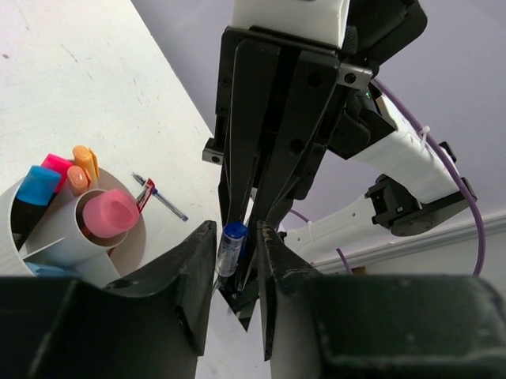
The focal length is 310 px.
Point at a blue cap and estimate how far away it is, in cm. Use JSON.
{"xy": [39, 185], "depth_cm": 28.2}
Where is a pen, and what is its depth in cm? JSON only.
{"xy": [137, 177], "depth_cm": 53.5}
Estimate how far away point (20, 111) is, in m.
0.402
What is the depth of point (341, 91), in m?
0.178
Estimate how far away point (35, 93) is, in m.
0.429
